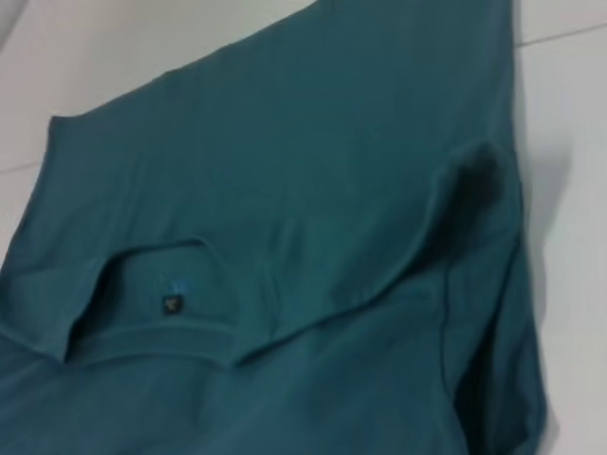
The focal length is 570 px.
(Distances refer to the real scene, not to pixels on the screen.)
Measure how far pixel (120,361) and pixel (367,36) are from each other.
0.323 m.
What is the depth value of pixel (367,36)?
0.473 m.
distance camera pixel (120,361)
0.439 m.
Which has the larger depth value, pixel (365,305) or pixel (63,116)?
Pixel (63,116).
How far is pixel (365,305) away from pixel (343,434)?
0.074 m.
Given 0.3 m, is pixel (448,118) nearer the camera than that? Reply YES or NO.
NO.
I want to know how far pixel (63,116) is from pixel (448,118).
0.530 m.
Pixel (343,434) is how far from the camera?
0.309 m.
